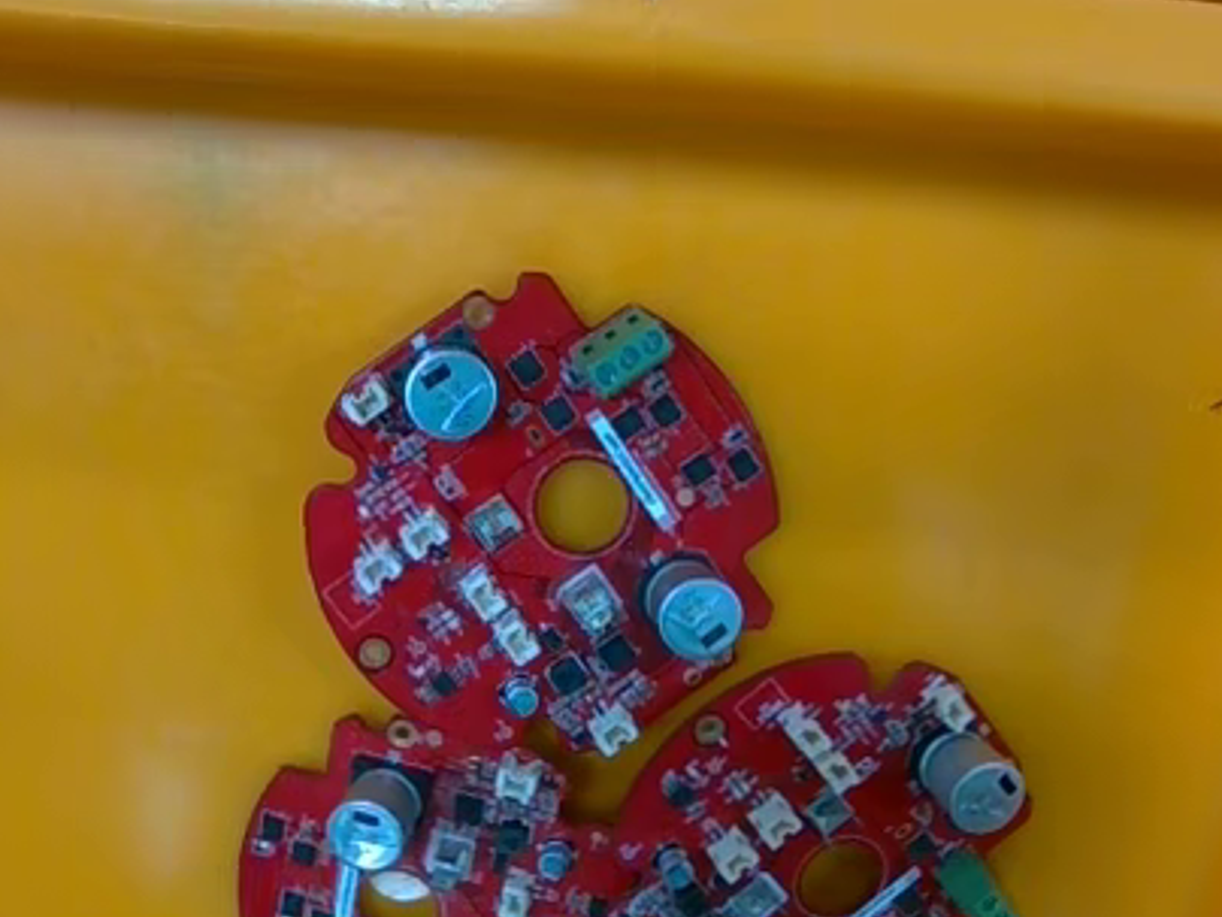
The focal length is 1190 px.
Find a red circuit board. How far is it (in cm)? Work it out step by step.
Position in the image: (706, 470)
Edges: (358, 664), (723, 375)
Size in the image = √((723 − 358)² + (664 − 375)²) = 466 px
Actual size ≈ 9.1 cm
Depth = focal length × actual size / size in the image = 1190 × 9.1 / 466 = 23.2 cm
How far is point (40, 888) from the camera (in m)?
0.268
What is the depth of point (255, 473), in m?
0.239
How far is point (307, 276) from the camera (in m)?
0.227
